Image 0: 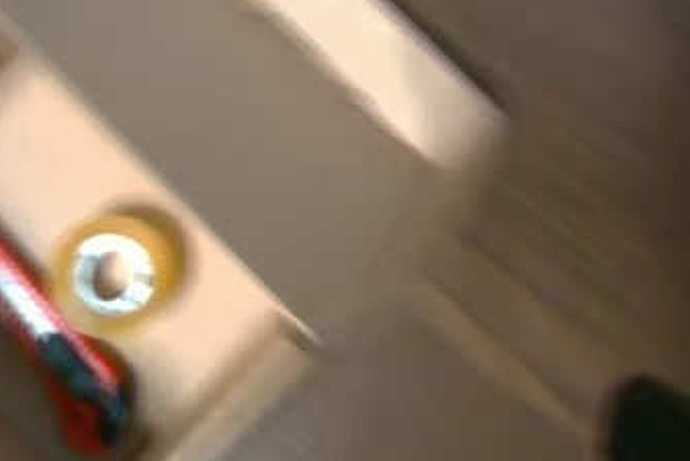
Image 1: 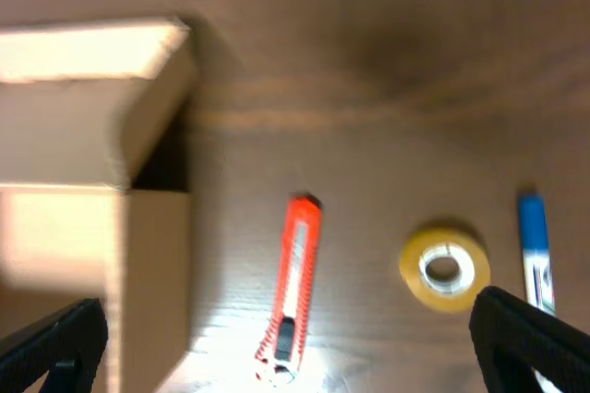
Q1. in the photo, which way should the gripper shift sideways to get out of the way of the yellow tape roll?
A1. left

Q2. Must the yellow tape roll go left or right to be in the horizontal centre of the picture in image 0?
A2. right

